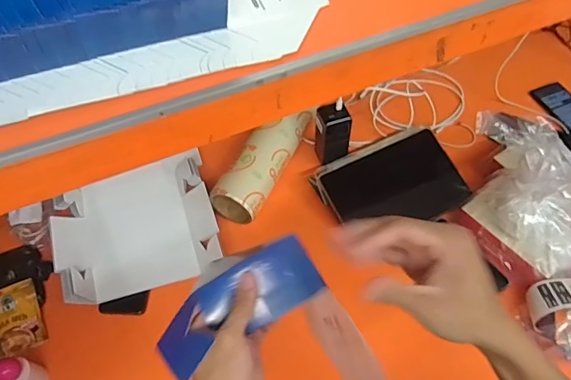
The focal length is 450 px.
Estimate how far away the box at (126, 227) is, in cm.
81.2
